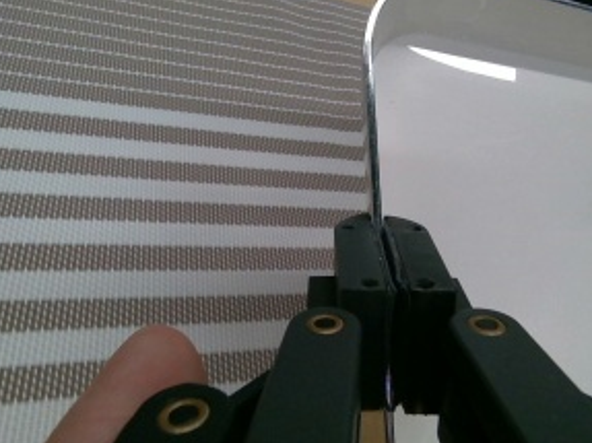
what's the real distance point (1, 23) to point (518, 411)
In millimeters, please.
Straight line: 275 millimeters.

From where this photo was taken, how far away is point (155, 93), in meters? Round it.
About 0.23 meters.

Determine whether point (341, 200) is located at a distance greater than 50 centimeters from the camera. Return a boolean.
False

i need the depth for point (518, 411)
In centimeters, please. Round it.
5 centimeters, roughly.

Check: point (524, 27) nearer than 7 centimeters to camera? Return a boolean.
False

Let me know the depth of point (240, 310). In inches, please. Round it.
Point (240, 310) sits about 7 inches away.

